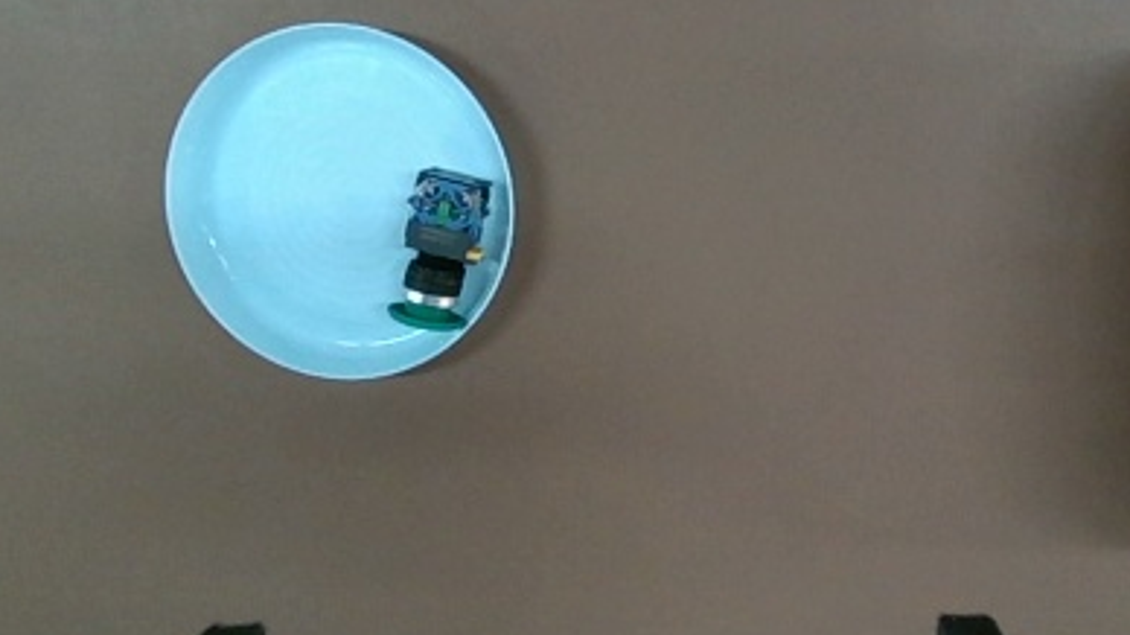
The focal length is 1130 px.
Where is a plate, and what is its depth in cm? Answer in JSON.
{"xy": [307, 135], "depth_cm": 59.1}
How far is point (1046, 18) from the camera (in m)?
0.548
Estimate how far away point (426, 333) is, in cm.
59.4
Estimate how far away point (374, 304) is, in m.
0.600
